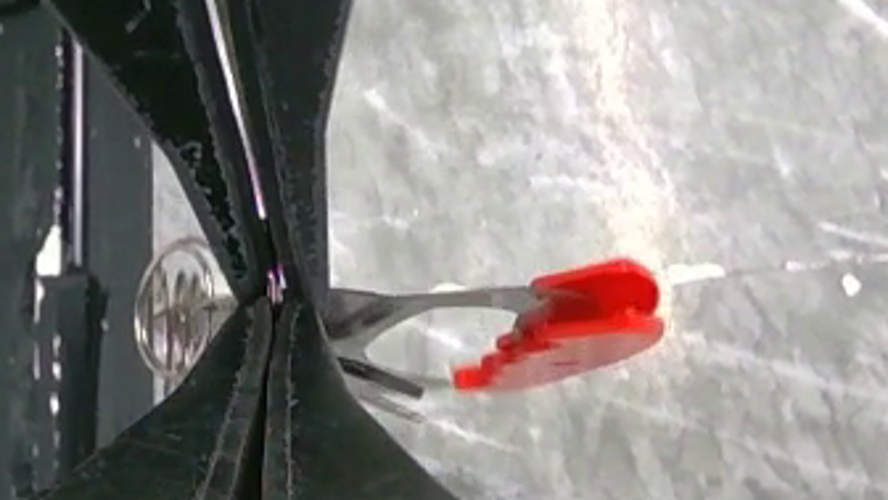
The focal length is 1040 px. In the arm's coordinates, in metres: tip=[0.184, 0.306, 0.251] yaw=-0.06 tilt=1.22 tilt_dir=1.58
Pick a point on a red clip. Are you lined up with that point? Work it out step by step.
Red clip: pixel (593, 321)
Going straight down, the gripper lands at: (428, 466)
Error right in the picture ≈ 0.048 m
Error up in the picture ≈ 0.007 m
Picture right, in the arm's axes = (cos(yaw), sin(yaw)) = (cos(-0.06), sin(-0.06)) = (0.998, -0.060)
Picture up, in the arm's axes = (-sin(yaw), cos(yaw)) = (0.060, 0.998)
Move = error right × picture right + error up × picture up = 0.048 × (0.998, -0.060) + 0.007 × (0.060, 0.998) = (0.048, 0.004) m
Target = tip + move = (0.184, 0.306) + (0.048, 0.004) = (0.232, 0.310) m
Distance to move = √(0.048² + 0.004²) = 0.048 m
Lined up (within 0.02 m)? 0.048 ≥ 0.02, so no
